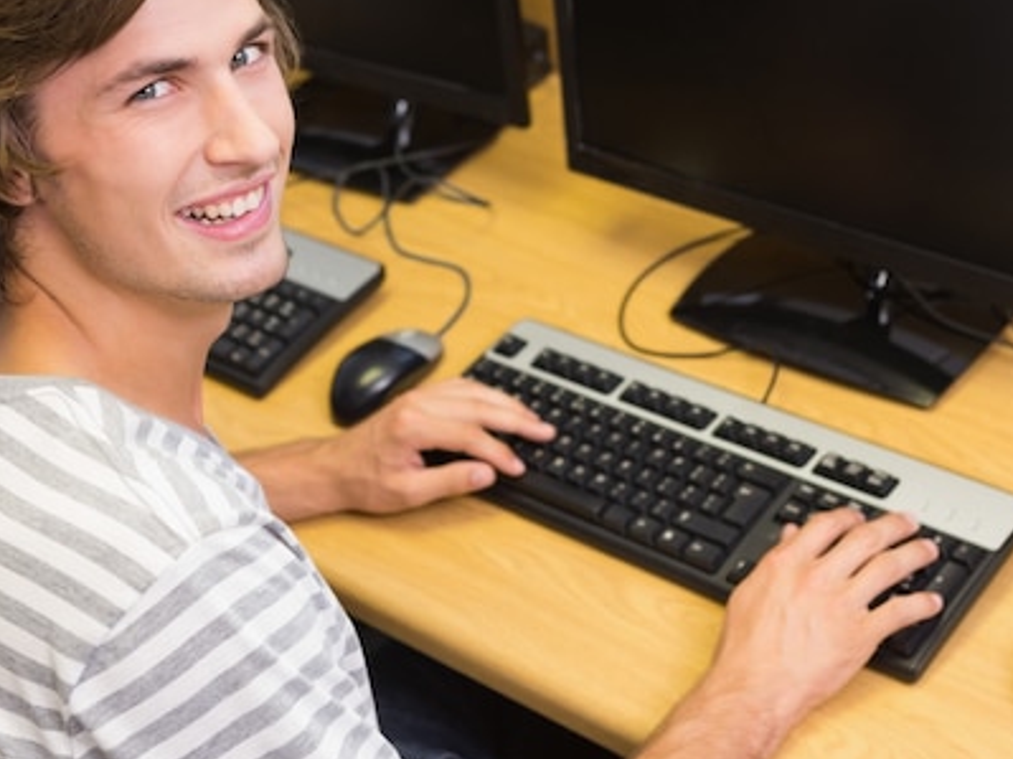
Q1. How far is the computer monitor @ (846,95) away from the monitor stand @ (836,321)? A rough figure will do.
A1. 0.2 m

